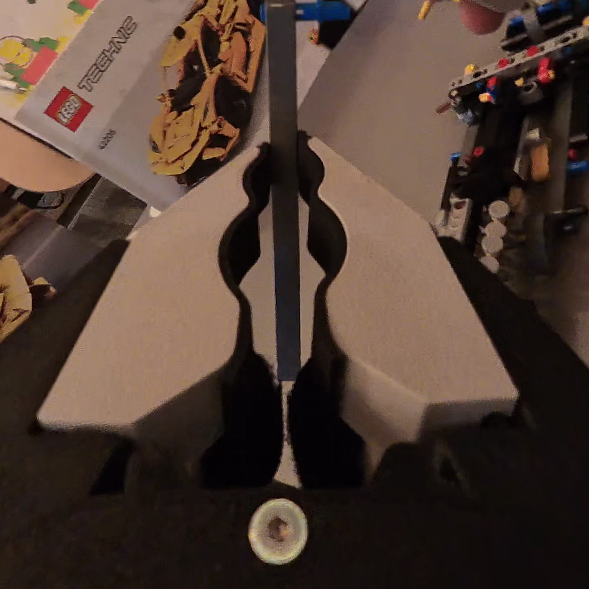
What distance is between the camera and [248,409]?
269 millimetres

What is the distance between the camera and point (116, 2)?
348mm

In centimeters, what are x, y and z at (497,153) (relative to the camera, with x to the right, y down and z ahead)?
(9.3, -6.6, 21.7)

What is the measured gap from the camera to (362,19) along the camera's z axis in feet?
1.457

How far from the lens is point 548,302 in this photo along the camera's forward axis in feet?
0.693

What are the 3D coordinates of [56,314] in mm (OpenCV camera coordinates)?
(-38, 2, 81)

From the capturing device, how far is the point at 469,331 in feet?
0.261

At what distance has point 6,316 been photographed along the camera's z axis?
409mm

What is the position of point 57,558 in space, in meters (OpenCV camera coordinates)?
(-0.023, 0.025, 0.054)

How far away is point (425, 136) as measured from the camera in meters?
0.307

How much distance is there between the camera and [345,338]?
7.8cm

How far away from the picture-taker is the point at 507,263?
217 mm
